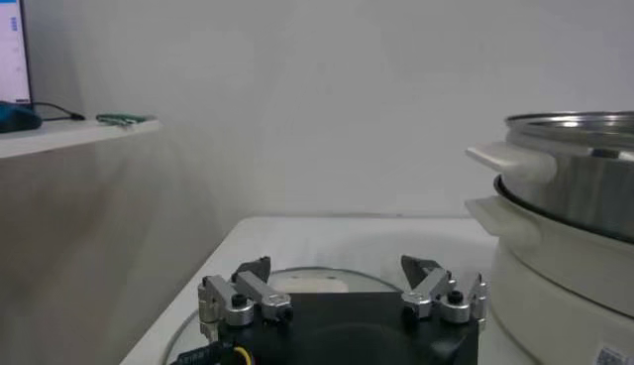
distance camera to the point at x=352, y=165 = 65.3 centimetres
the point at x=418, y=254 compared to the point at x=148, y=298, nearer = The point at x=418, y=254
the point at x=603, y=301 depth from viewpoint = 23.6 centimetres
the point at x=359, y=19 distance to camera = 58.0 centimetres
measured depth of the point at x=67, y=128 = 43.4 centimetres
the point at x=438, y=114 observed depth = 61.1 centimetres
